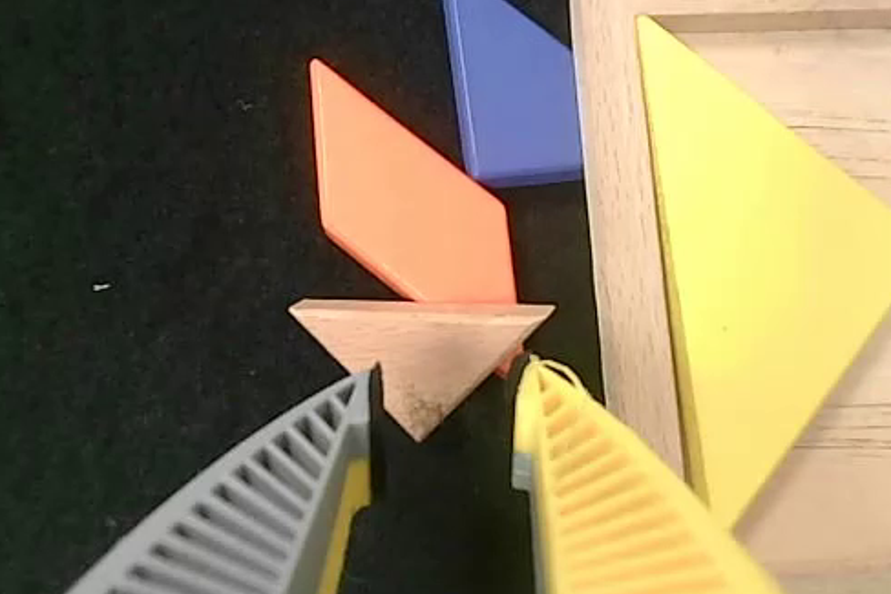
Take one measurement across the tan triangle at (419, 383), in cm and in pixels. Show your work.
Physical size ≈ 2.5 cm
Edge pixels: (418, 439), (421, 304)
Apparent size = √((421 − 418)² + (439 − 304)²) = 135 px
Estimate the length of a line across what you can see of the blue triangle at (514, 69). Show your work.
Physical size ≈ 2.4 cm
Edge pixels: (454, 77), (572, 62)
Apparent size = √((572 − 454)² + (77 − 62)²) = 119 px
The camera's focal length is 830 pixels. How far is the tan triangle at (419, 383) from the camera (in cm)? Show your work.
Distance = focal length × physical size / apparent size = 830 × 2.5 / 135 = 15.4 cm
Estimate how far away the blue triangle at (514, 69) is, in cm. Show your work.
Distance = focal length × physical size / apparent size = 830 × 2.4 / 119 = 16.7 cm
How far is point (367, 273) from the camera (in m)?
0.160
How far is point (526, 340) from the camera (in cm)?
15.8
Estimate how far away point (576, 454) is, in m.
0.107
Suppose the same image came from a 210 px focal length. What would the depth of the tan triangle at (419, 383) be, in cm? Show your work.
Distance = focal length × physical size / apparent size = 210 × 2.5 / 135 = 3.9 cm
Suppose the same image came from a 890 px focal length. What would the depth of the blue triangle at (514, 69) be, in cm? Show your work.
Distance = focal length × physical size / apparent size = 890 × 2.4 / 119 = 17.9 cm
